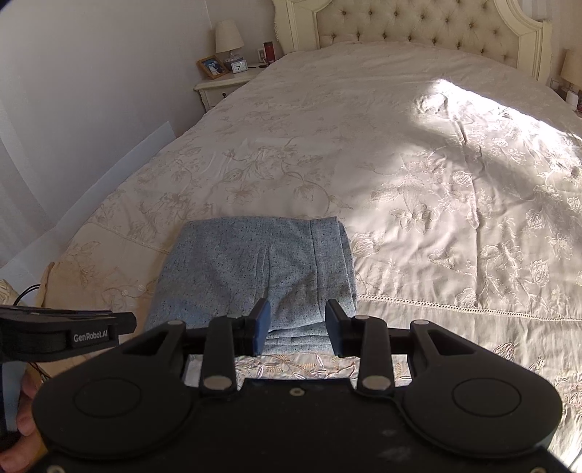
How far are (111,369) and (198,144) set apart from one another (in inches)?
30.97

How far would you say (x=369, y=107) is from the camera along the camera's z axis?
0.792 m

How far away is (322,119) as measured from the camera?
2.483 feet

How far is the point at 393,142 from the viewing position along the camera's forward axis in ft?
2.040

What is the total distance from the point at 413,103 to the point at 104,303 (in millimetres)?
1063

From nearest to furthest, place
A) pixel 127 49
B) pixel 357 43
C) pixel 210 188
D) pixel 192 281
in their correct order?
pixel 192 281 → pixel 210 188 → pixel 127 49 → pixel 357 43

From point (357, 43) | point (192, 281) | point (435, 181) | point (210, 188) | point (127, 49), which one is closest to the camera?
point (192, 281)

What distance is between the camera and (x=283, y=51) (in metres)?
1.603

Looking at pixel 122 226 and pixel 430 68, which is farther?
pixel 430 68

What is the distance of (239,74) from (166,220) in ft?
5.051

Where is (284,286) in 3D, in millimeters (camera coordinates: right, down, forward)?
(-20, 63, 365)

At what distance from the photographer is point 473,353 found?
63 mm

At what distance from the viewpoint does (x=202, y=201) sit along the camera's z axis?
1.833ft

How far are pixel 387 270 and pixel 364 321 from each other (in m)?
0.318

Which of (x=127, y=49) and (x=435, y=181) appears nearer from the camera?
(x=435, y=181)

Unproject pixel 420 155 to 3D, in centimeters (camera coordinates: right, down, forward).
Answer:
(28.7, -19.9, 57.2)

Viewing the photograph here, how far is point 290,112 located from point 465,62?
1.082m

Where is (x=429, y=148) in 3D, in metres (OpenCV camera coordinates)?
(0.323, -0.226, 0.590)

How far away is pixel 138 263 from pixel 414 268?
50.6 centimetres

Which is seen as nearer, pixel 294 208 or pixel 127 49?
pixel 294 208

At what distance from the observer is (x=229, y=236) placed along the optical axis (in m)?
0.433

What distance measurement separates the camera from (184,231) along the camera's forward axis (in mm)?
451

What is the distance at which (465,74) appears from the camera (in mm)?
973
